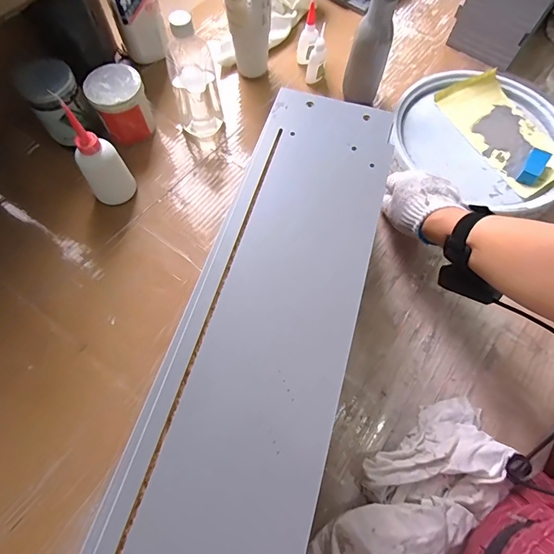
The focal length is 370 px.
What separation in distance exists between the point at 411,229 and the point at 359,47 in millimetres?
327

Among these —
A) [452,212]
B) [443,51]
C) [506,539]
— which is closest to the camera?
[506,539]

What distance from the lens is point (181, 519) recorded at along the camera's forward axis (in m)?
0.376

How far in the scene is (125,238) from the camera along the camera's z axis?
0.566m

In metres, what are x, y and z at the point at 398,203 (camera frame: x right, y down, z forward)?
(0.164, -0.100, 0.505)

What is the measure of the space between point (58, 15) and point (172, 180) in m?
0.281

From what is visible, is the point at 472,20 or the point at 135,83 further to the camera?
the point at 472,20

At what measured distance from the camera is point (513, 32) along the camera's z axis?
2.263 ft

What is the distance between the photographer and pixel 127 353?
495mm

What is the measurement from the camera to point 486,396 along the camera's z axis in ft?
1.588

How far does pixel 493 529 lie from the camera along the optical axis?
1.205 feet

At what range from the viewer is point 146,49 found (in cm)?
67.2

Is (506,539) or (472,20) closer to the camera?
(506,539)

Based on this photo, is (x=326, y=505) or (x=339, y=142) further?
(x=326, y=505)

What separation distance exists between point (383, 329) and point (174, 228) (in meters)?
0.342

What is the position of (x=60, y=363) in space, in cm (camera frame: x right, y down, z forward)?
(-28.4, 11.3, 48.9)

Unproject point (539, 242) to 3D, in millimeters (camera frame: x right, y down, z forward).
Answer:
(230, -30, 327)

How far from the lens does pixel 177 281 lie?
533 mm

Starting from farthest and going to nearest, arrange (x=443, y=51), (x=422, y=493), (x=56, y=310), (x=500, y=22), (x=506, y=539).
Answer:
(x=443, y=51)
(x=500, y=22)
(x=56, y=310)
(x=422, y=493)
(x=506, y=539)

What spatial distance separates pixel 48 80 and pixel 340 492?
0.685 meters

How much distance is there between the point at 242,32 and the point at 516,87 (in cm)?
49.0

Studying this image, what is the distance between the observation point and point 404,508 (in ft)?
1.257

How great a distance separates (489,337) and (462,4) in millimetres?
625
